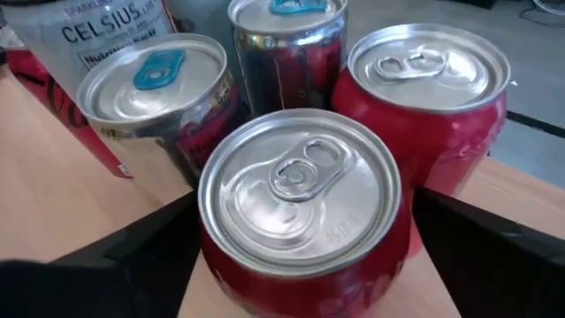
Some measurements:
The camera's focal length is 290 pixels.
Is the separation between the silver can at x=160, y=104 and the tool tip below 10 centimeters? yes
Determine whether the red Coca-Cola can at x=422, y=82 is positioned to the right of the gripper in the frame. yes
